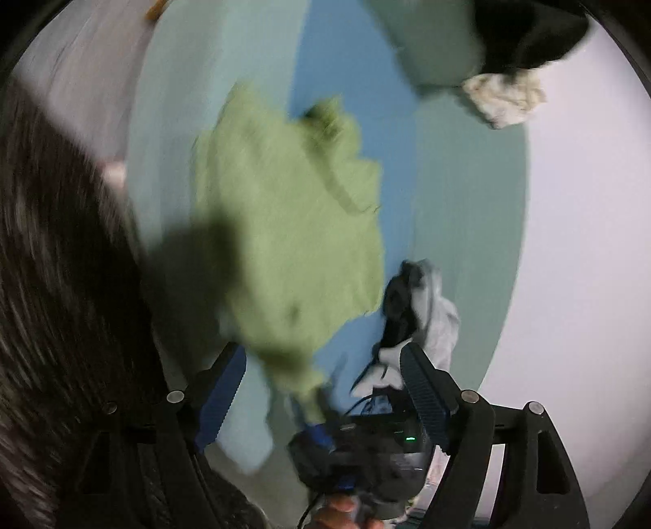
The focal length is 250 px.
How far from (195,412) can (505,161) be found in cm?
81.0

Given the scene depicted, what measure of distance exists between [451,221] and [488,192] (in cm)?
14.5

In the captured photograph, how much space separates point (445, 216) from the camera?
2.129 ft

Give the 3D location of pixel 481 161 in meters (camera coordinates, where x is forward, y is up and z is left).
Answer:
(0.553, 0.316, -0.448)

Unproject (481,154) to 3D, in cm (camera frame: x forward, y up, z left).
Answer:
(54.5, 33.6, -45.0)

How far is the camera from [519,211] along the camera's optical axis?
544 mm

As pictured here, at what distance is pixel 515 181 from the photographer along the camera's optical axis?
0.52 metres

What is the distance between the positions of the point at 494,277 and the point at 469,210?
0.21 meters

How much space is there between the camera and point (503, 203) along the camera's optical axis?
0.56 meters

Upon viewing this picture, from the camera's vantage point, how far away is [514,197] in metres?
0.54

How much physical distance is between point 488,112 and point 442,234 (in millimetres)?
398

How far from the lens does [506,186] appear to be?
1.775ft

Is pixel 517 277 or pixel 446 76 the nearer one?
pixel 446 76

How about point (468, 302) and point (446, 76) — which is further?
point (468, 302)

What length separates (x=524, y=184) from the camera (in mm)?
512

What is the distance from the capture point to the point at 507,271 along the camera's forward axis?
0.61 m

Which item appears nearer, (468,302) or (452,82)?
(452,82)

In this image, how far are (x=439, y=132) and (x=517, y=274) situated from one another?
19.08 inches

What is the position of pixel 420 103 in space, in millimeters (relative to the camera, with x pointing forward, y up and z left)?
(564, 490, -283)

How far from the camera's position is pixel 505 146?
1.650ft

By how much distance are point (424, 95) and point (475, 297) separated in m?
0.63
